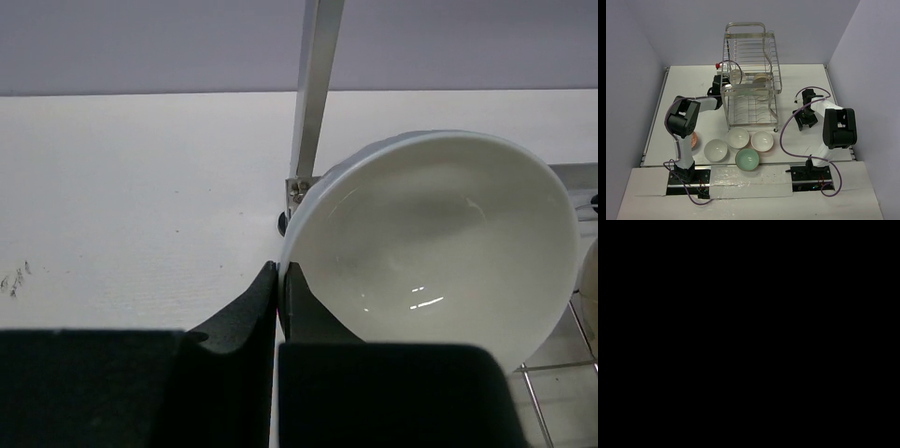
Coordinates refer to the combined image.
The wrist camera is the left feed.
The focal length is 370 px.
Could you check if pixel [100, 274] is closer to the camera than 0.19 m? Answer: nope
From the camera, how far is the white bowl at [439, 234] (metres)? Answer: Estimated at 0.163 m.
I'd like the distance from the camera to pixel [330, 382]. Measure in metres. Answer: 0.032 m or so.
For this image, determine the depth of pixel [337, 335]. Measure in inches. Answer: Depth: 3.2 in.
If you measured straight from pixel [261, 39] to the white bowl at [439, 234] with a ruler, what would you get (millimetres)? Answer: Around 220 mm.
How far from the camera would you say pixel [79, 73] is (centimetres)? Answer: 30.1 cm.
